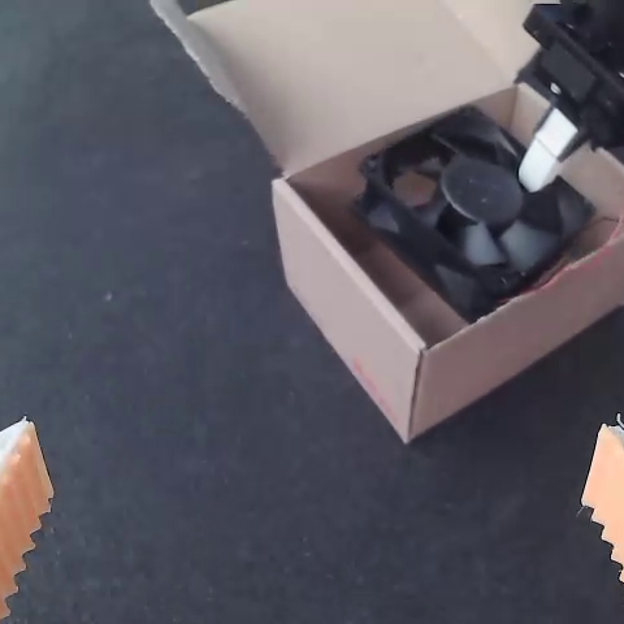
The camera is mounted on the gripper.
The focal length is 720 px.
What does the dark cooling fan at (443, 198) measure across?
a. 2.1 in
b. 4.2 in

b.

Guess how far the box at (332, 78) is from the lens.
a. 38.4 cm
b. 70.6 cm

a.

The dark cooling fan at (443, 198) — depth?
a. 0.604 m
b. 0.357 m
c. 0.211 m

b.

